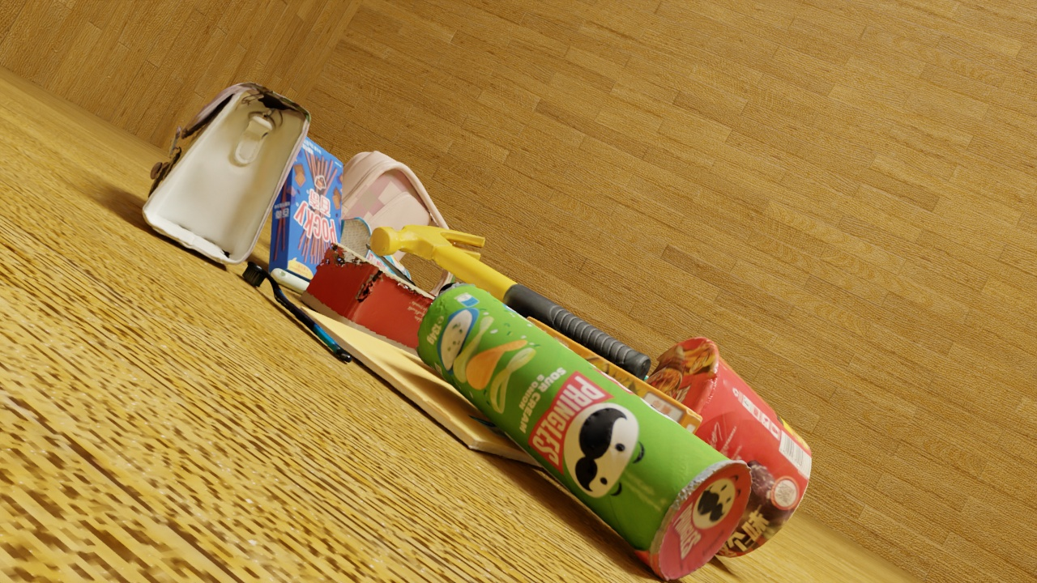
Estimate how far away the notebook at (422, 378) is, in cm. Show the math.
Edges: (307, 311), (538, 465)
True size ~ 20.5 cm
Size in pixels = sqrt((538 - 307)**2 + (465 - 311)**2) = 278 px
Focal length ~ 740 px
Depth = focal length * true size / size in pixels = 740 * 20.5 / 278 = 54.6 cm
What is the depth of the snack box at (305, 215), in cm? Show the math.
Edges: (336, 157), (279, 282)
True size ~ 14.3 cm
Size in pixels = sqrt((336 - 279)**2 + (282 - 157)**2) = 137 px
Depth = focal length * true size / size in pixels = 740 * 14.3 / 137 = 77.2 cm
